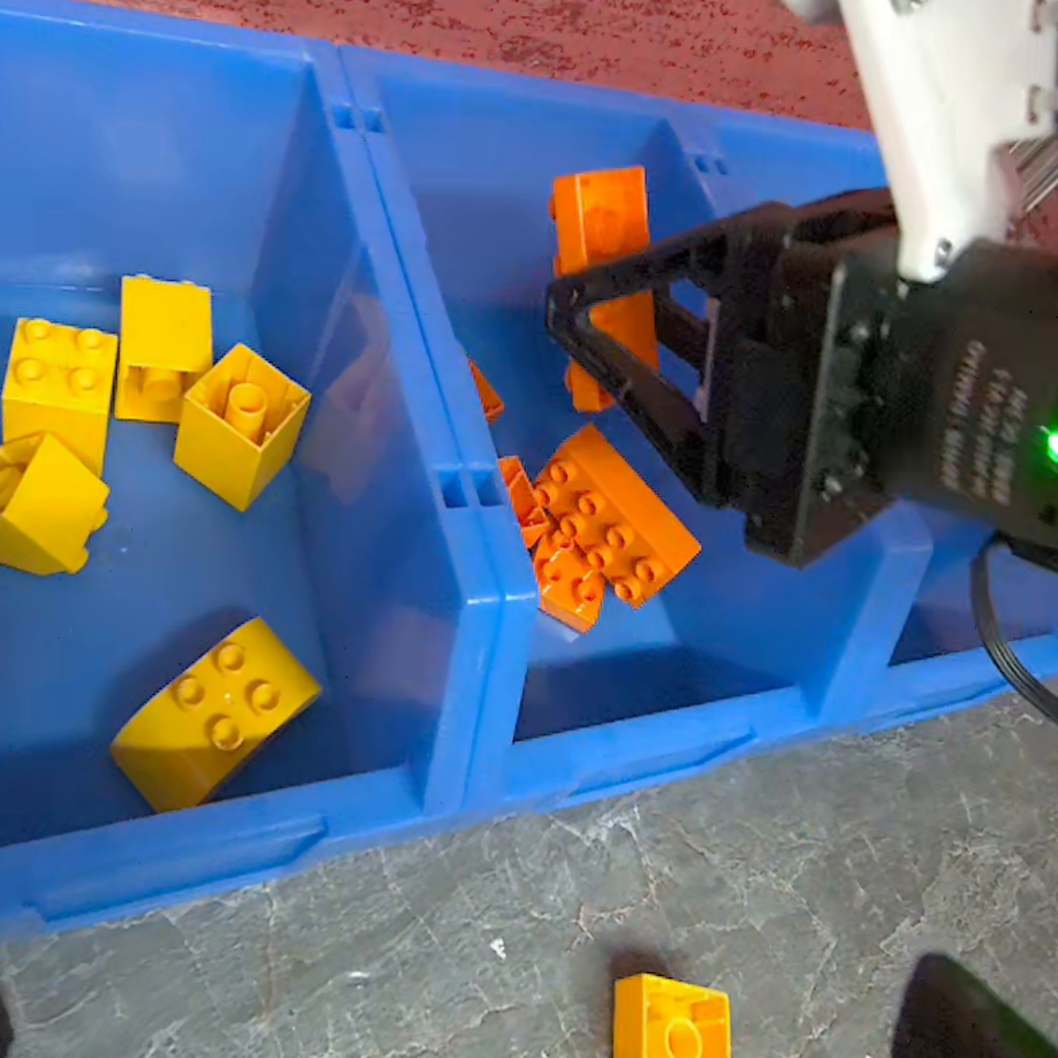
**Once the picture is given a quarter turn to the right, is the yellow brick @ (62, 358) positioned lower or higher than the yellow lego @ (241, 694)?
1) lower 2) higher**
2

**Suppose a fan blew on the yellow lego @ (241, 694) from the side that faces the centre of the picture. Which way would it get pushed, right or left?
1) left 2) right**
1

**If the photo is revealed on screen with an upward wipe, which of the yellow brick @ (62, 358) or the yellow lego @ (241, 694) shows up first?
1) the yellow lego 2) the yellow brick**
1

**Scanning this photo from top to bottom, which do you reach first, the yellow brick @ (62, 358) or the yellow lego @ (241, 694)?
1) the yellow brick 2) the yellow lego**
1

